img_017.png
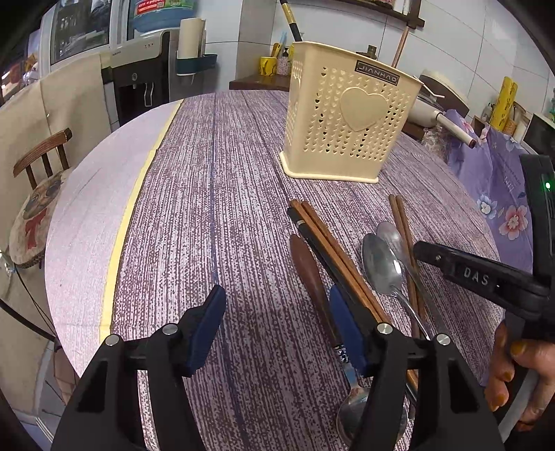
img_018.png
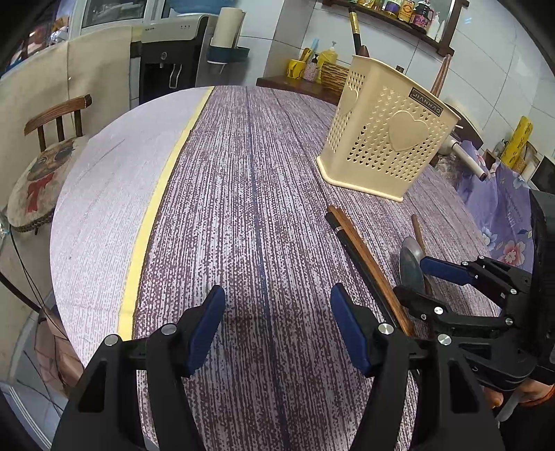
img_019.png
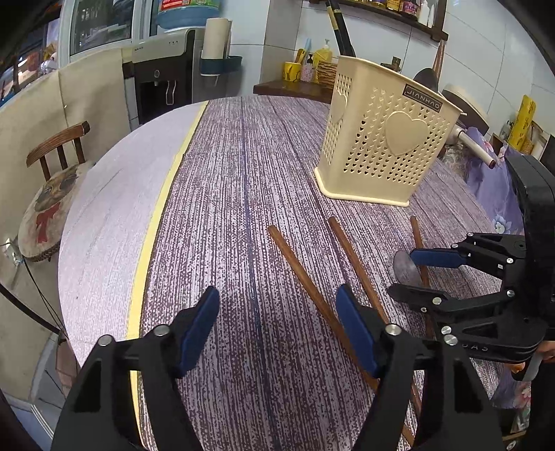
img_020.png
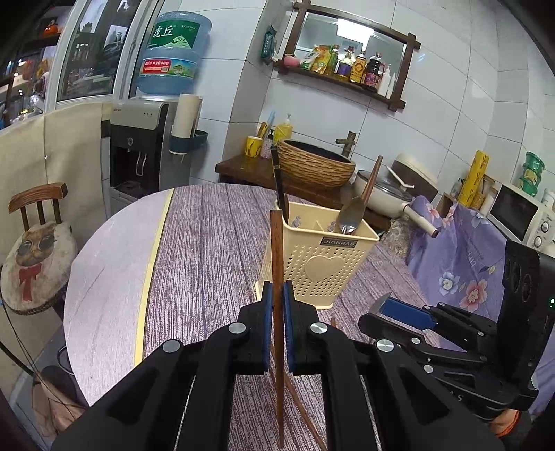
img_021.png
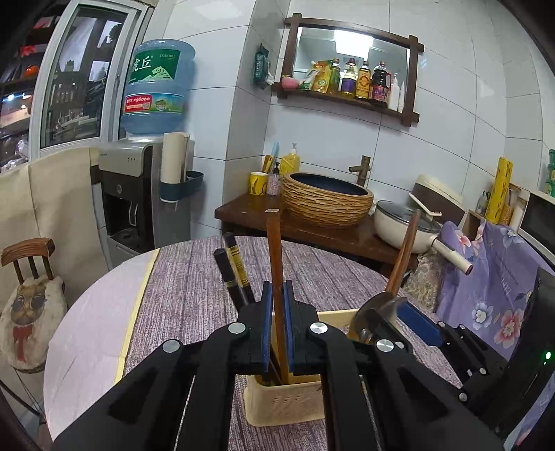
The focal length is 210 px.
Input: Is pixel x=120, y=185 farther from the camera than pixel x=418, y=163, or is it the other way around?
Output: pixel x=418, y=163
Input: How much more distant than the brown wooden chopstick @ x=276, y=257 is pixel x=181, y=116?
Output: 58.5 cm
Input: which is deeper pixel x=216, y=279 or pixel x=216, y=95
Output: pixel x=216, y=95
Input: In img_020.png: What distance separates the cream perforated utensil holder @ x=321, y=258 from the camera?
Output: 26.7 cm
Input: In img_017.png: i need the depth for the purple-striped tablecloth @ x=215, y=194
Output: 20.8 cm
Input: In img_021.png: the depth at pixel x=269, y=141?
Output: 108.2 cm
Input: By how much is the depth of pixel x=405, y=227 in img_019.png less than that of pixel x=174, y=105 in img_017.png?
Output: 17.9 cm
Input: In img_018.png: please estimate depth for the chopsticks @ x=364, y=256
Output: 17.2 cm
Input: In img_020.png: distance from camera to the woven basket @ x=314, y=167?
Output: 81.4 cm
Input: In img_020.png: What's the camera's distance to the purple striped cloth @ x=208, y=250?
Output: 39.1 cm
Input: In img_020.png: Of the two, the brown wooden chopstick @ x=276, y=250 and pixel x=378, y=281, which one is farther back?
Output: pixel x=378, y=281
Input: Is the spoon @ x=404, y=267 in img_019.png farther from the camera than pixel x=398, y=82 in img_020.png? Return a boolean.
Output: false
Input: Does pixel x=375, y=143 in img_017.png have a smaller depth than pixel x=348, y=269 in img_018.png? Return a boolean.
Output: false
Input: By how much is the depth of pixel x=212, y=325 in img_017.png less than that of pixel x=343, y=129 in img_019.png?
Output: 9.2 cm
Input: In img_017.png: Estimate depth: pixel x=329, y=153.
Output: 22.6 cm
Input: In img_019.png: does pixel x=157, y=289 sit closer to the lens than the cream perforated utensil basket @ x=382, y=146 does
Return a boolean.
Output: true
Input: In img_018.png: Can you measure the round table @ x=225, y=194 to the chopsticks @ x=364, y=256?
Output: 13.6 cm
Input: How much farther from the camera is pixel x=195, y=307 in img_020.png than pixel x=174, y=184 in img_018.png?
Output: 9.6 cm
